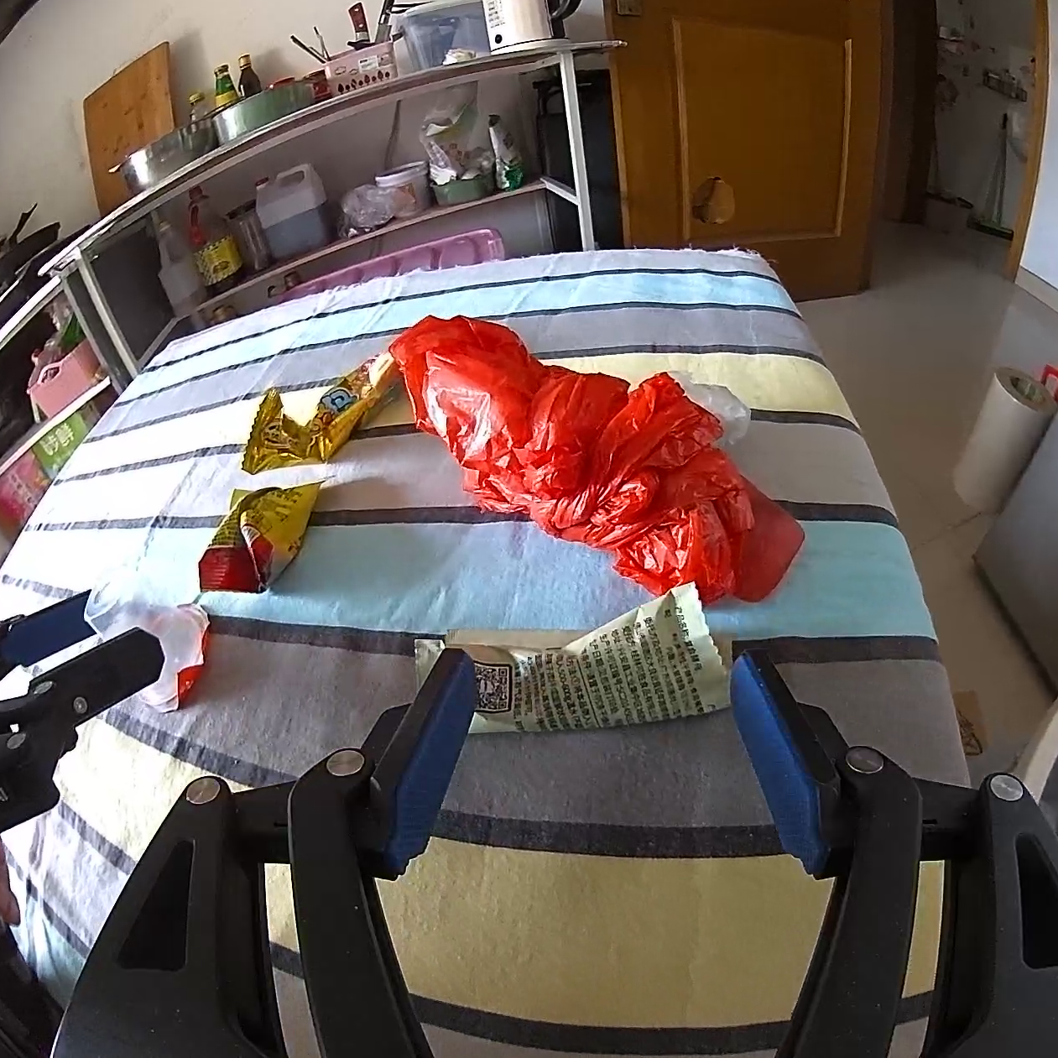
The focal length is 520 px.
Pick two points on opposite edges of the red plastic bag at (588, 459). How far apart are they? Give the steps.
True size ≈ 4.5 cm
Endpoints: (551, 534), (626, 384)
Size in the image = √((626 - 551)² + (534 - 384)²) = 168 px
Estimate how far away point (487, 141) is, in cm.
92.0
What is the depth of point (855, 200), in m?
1.095
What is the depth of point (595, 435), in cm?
12.2
